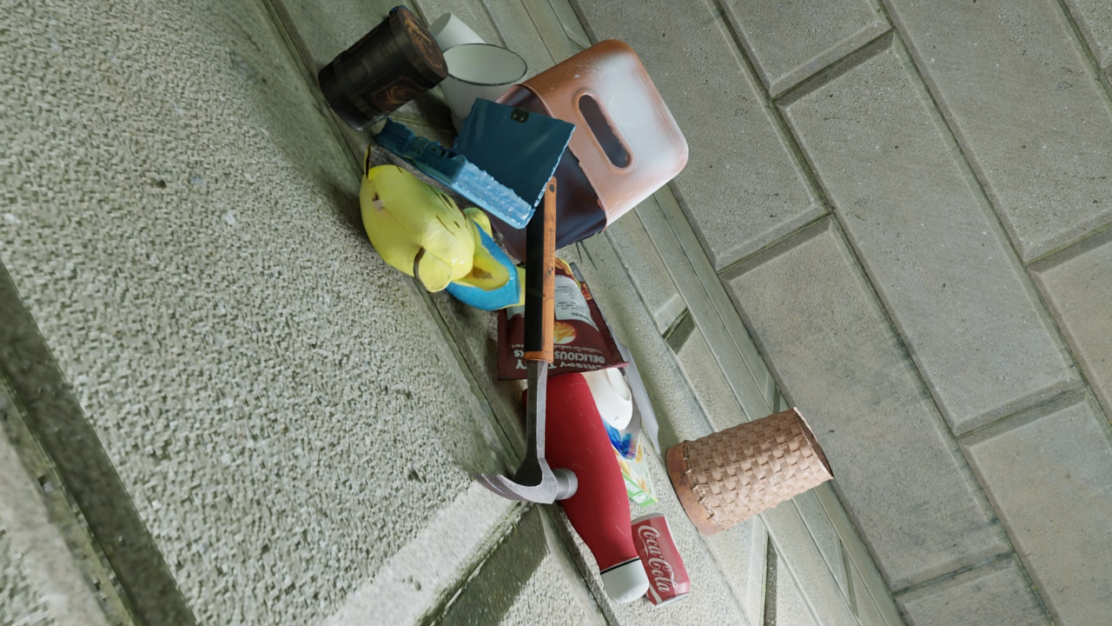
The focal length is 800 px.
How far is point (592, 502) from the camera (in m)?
0.788
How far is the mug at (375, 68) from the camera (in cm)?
83.5
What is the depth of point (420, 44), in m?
1.044
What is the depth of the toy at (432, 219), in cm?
77.4
